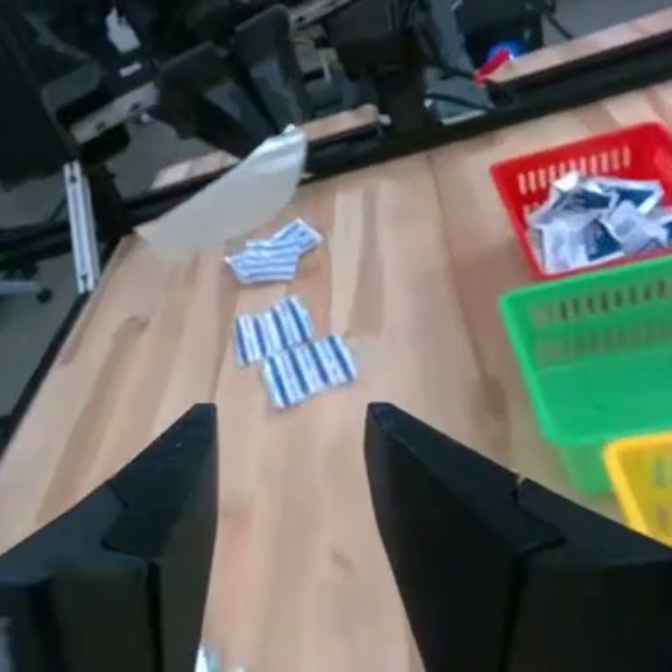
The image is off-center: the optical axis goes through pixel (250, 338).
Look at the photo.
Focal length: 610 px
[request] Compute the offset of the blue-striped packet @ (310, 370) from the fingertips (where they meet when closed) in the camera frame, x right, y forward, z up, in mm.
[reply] (35, 329, -9)
